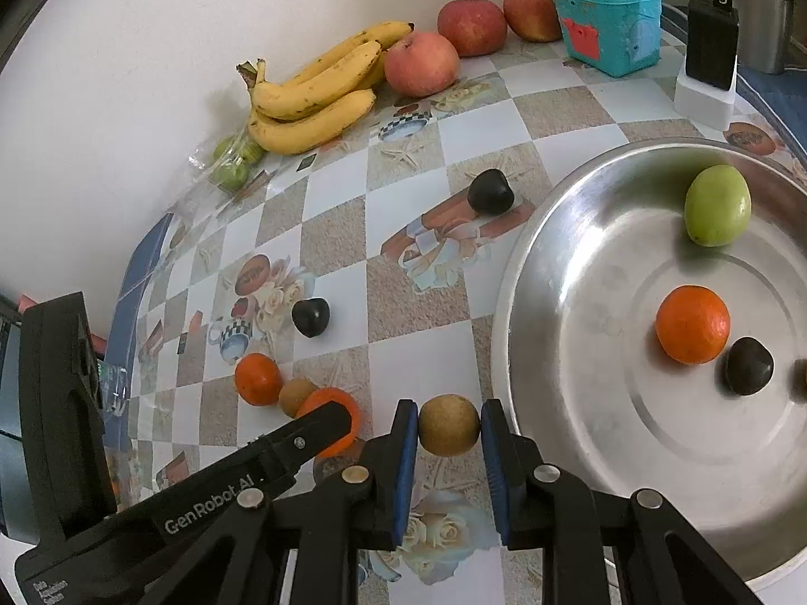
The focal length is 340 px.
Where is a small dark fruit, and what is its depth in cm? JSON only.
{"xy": [311, 312], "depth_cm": 21.1}
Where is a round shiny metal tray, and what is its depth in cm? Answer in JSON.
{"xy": [615, 259], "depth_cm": 16.8}
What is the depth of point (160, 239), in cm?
46.5
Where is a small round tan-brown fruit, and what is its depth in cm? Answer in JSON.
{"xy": [448, 418], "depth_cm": 11.5}
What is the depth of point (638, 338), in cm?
15.3
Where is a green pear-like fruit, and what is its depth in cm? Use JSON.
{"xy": [718, 199], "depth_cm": 12.5}
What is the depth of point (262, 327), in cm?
25.4
